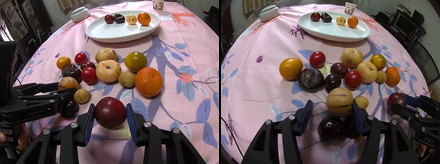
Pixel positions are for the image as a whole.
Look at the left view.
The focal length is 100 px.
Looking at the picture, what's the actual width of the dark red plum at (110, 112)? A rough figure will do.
0.04 m.
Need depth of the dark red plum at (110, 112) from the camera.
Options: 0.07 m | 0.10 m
0.10 m
